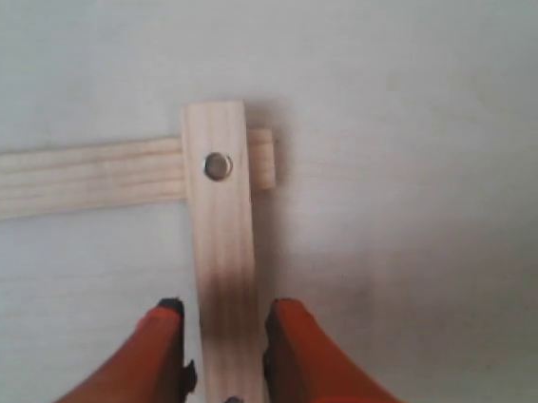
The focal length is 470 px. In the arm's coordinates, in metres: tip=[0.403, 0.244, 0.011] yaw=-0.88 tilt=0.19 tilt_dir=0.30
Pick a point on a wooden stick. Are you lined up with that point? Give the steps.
Wooden stick: pixel (9, 185)
Going straight down, the gripper lands at: (226, 310)
Error right in the image: about -0.062 m
Error up in the image: about 0.033 m
Image right, in the arm's axes = (cos(yaw), sin(yaw)) = (cos(-0.88), sin(-0.88)) = (0.637, -0.771)
Image up, in the arm's axes = (-sin(yaw), cos(yaw)) = (0.771, 0.637)
Move = error right * image right + error up * image up = -0.062 * (0.637, -0.771) + 0.033 * (0.771, 0.637) = (-0.014, 0.069) m
Target = tip + move = (0.403, 0.244) + (-0.014, 0.069) = (0.389, 0.313) m
Distance to move = sqrt((-0.014)^2 + 0.069^2) = 0.070 m
Lined up (within 0.02 m)? 0.070 >= 0.02, so no
